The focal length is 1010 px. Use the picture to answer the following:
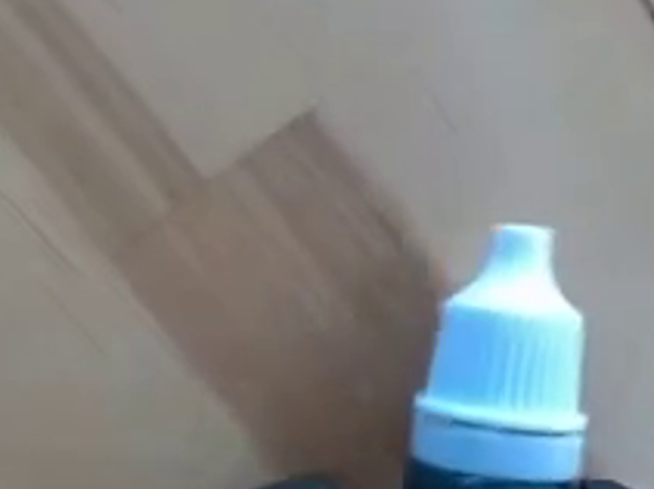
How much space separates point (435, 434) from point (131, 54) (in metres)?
0.047

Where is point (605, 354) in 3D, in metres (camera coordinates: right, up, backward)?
(0.032, -0.012, -0.111)

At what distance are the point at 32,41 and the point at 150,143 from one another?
0.014 meters

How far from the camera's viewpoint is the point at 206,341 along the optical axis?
0.101m

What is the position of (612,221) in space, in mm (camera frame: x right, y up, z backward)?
(32, 2, -111)

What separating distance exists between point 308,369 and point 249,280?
1.1 cm

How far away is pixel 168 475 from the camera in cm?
10.0

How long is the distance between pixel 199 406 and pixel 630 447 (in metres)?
0.049

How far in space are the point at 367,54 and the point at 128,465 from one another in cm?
4.8

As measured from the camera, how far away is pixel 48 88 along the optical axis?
0.098m

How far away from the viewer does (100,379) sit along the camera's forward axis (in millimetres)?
99

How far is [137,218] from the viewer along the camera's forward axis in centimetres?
9.9

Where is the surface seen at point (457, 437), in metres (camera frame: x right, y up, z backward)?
(0.012, -0.018, -0.093)

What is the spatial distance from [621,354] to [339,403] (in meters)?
0.033

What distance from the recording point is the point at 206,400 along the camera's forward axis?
3.98 inches

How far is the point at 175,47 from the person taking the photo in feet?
0.329

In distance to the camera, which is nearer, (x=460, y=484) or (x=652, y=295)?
(x=460, y=484)

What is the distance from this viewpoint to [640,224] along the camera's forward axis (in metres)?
0.112

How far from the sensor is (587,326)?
0.111 meters
